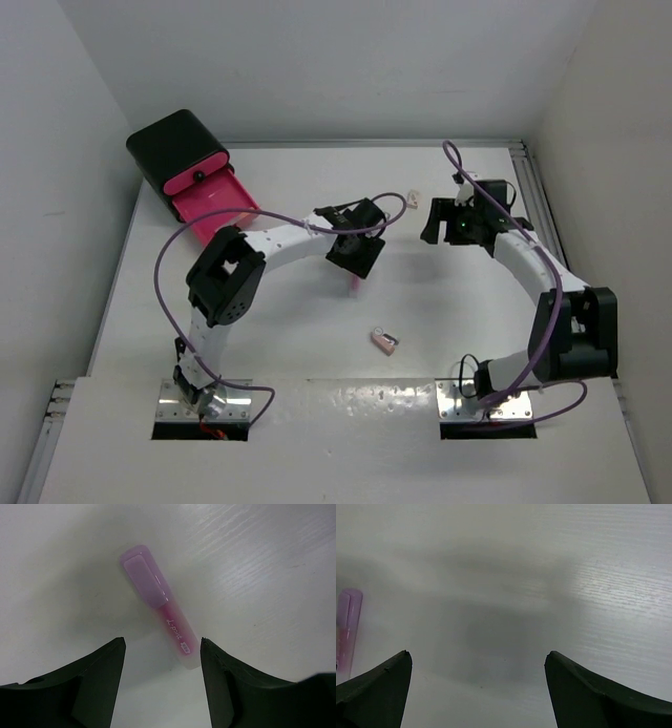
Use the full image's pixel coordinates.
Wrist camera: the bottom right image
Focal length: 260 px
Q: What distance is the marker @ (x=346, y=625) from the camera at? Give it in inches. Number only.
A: 11.4
